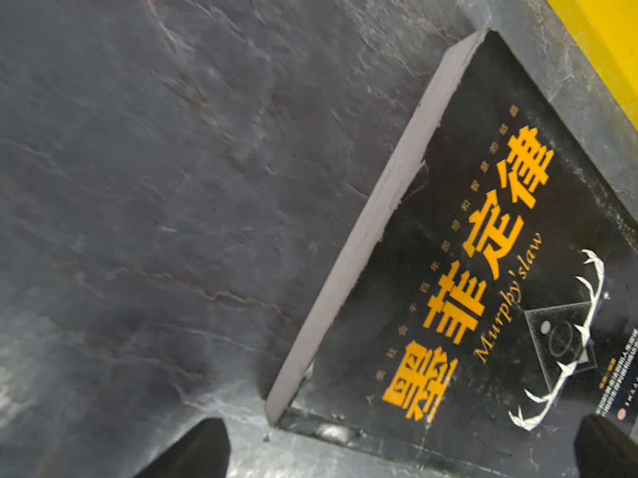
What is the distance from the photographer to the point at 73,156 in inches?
4.10

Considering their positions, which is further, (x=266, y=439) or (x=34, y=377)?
(x=266, y=439)

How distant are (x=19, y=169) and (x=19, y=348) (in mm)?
40

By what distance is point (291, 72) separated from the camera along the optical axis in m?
0.120

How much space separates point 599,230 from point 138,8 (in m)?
0.195

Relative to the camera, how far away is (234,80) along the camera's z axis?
4.53 inches

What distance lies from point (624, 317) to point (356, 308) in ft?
0.537

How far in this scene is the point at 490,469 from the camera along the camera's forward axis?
145 millimetres

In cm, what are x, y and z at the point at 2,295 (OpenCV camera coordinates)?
(-7.2, 1.3, 10.2)

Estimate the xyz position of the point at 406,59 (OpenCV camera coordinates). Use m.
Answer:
(0.035, -0.065, 0.134)

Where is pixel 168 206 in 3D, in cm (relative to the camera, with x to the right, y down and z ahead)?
(-4.1, -0.9, 11.2)

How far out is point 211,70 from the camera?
0.370ft

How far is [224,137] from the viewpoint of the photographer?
115 millimetres

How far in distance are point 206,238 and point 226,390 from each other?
45mm

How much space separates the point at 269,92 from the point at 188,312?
0.222ft

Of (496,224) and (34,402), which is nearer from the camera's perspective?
(34,402)

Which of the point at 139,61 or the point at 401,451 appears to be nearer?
the point at 139,61

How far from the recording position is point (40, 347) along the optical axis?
105mm

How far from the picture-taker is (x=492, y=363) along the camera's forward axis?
0.138 m

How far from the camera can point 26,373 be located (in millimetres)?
105

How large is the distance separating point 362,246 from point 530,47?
0.432ft
